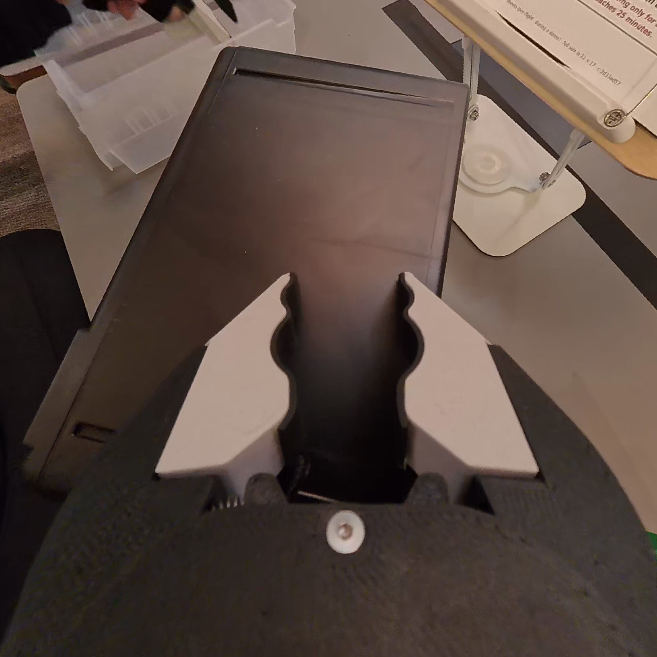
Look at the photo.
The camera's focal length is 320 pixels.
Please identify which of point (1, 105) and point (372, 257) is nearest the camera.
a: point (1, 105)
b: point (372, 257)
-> b
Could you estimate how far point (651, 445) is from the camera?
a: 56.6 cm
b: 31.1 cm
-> b
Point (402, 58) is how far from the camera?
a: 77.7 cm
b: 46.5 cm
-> b
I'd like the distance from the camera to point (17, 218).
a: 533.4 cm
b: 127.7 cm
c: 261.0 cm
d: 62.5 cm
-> b
